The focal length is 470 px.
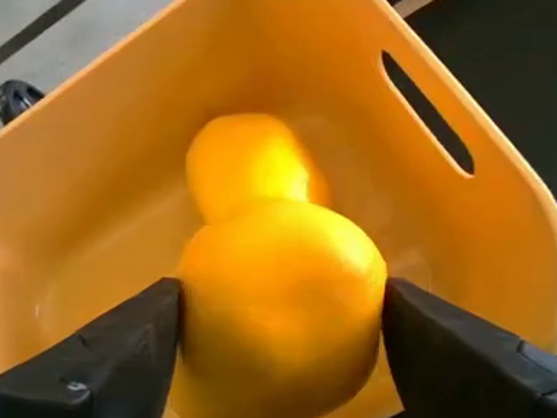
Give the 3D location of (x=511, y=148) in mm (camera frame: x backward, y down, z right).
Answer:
(-121, -15, 57)

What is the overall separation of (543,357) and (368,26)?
10.8 centimetres

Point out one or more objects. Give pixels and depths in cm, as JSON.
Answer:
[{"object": "yellow lemon", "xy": [275, 314], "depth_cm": 9.3}]

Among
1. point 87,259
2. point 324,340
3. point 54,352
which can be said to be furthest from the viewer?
point 87,259

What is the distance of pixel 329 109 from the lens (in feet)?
0.646

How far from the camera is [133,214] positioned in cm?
21.7

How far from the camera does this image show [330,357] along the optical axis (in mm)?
94

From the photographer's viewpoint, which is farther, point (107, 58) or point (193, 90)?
point (193, 90)

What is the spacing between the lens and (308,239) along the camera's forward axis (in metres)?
0.097

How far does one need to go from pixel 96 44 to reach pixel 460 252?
145.1 centimetres

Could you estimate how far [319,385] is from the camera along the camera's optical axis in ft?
0.312

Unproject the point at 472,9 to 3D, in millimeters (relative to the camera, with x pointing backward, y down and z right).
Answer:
(-222, -89, 86)

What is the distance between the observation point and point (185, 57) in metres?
0.171

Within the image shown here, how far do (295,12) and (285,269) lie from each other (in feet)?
0.348

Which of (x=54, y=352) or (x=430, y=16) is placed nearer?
(x=54, y=352)

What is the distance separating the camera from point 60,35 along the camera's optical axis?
1430 mm

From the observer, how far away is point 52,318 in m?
0.219

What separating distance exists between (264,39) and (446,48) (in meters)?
0.090
